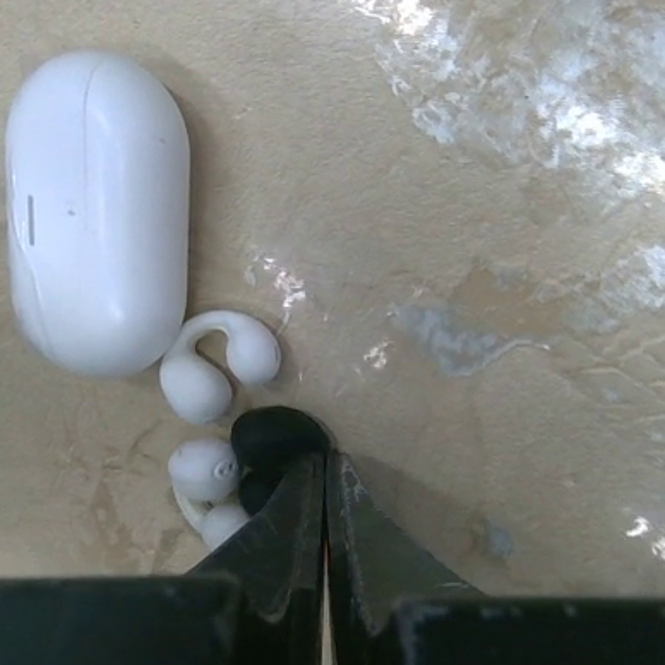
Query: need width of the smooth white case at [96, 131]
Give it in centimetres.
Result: 3.6 cm.
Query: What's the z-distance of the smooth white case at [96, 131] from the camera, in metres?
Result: 0.128 m.
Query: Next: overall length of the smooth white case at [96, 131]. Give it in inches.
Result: 2.5 in.
